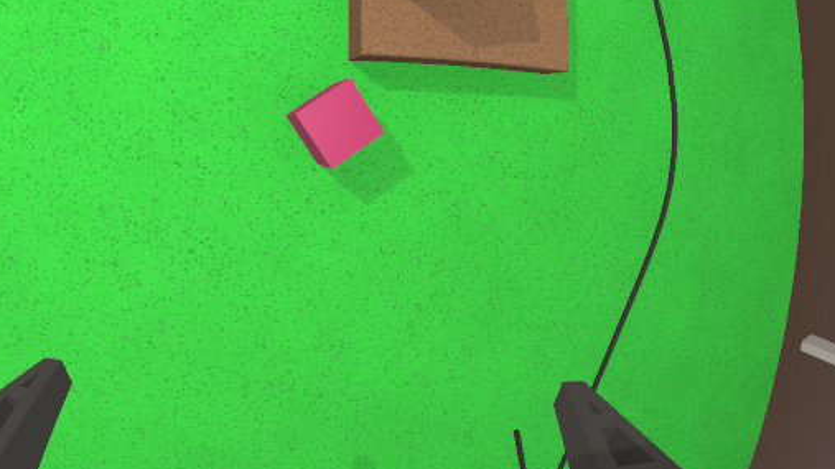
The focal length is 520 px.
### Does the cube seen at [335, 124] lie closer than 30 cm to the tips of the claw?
Yep

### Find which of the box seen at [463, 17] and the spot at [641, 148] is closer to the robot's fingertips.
box seen at [463, 17]

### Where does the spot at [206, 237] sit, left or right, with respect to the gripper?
left

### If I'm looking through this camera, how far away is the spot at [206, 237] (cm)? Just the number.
21.8

